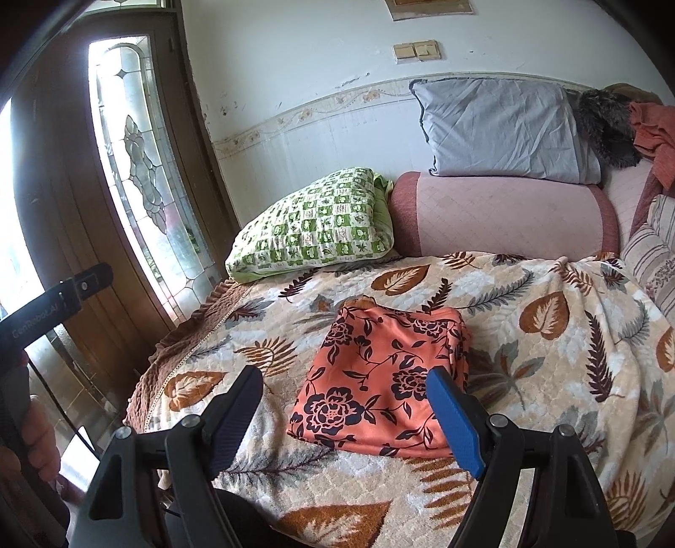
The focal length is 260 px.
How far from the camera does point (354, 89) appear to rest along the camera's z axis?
0.788 meters

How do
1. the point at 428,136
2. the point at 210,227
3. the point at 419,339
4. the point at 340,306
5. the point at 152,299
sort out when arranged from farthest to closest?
the point at 210,227
the point at 152,299
the point at 428,136
the point at 340,306
the point at 419,339

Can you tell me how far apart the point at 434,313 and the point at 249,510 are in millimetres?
452

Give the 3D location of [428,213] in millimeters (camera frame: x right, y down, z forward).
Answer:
(255, -245, 713)

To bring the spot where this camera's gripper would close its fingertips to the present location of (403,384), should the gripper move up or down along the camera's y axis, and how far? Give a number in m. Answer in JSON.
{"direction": "down", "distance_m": 0.084}

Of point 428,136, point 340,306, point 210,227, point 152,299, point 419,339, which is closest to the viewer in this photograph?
point 419,339

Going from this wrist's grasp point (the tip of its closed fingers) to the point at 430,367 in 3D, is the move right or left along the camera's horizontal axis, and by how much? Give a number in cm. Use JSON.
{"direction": "right", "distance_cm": 12.2}

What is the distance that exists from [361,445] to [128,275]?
1021 mm

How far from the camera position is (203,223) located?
3.619 ft

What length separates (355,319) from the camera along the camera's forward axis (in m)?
0.455

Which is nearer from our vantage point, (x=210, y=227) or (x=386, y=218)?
(x=386, y=218)

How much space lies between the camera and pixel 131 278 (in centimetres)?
77.4

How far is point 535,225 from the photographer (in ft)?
1.901

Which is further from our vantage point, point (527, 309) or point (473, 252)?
point (473, 252)

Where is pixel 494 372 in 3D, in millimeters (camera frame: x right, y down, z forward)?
(247, 123, 357)

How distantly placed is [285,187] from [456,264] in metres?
0.886

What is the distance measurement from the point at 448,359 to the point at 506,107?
32.54 inches

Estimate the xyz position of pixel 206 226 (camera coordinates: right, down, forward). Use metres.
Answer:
(-0.669, -0.348, 1.124)

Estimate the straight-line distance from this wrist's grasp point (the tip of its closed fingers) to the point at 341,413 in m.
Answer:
0.210

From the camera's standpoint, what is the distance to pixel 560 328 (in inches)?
14.66

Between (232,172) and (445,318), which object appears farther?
(232,172)

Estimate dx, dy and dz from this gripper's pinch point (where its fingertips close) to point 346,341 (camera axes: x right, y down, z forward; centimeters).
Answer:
(0.6, 3.7, 28.7)

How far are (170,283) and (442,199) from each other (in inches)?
44.12

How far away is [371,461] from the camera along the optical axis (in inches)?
11.27

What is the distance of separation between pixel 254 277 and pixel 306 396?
0.534 m

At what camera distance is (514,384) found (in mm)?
323

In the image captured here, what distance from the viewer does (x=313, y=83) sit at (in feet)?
2.672
